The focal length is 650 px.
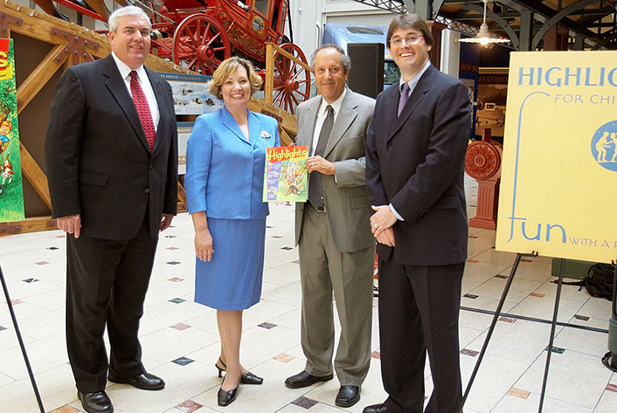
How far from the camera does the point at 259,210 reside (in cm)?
323

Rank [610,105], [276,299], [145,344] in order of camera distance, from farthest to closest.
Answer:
1. [276,299]
2. [145,344]
3. [610,105]

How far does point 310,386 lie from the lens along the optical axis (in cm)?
355

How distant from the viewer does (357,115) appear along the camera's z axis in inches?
127

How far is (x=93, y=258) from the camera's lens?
302cm

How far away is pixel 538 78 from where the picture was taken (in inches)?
100.0

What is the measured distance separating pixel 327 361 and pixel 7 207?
5.99 ft

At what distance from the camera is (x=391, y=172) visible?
2818 millimetres

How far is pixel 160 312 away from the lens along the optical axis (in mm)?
4799

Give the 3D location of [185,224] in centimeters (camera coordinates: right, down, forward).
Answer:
(-163, 24, 849)

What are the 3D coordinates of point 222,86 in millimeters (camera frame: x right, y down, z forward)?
(-428, -595, 3168)

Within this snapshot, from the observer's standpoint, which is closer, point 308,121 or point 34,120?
point 308,121

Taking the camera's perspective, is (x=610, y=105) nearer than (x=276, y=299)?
Yes

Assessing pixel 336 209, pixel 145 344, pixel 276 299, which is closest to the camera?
pixel 336 209

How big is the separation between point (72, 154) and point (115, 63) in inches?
19.2

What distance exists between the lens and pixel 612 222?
2447 mm

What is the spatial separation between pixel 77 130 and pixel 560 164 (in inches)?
80.2

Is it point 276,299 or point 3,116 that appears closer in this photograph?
point 3,116

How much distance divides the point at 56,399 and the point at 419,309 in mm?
1882

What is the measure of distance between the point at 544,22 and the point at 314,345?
11.0 metres

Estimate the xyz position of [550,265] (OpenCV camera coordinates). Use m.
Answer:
(2.52, 0.62, 6.93)

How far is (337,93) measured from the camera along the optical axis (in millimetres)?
3252

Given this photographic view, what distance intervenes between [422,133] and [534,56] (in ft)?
1.71
